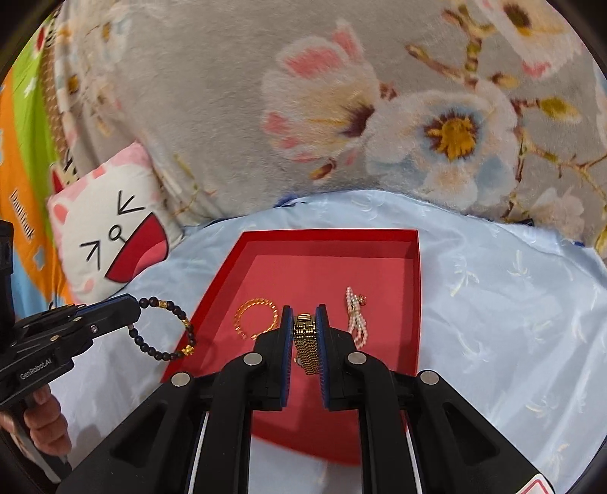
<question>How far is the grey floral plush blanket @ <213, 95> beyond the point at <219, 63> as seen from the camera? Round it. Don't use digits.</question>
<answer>Five centimetres</answer>
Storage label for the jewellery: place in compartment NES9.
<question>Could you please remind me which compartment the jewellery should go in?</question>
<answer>Compartment NES9</answer>
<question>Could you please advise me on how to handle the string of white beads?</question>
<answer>Gently, without pulling on the strand.</answer>
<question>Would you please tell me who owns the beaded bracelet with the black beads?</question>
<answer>I'm sorry, but I can't tell who owns it from the photo.</answer>
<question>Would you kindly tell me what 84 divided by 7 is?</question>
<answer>12</answer>
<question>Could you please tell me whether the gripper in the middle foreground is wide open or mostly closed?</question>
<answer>It is mostly closed, with its jaws close together.</answer>
